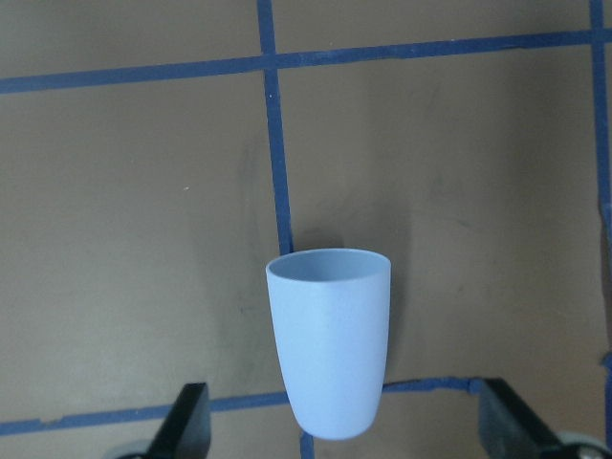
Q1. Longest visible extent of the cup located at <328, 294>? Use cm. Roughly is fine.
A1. about 12 centimeters

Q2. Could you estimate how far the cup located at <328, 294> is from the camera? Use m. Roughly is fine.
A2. about 0.24 meters

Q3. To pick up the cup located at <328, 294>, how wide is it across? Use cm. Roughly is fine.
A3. about 7 centimeters

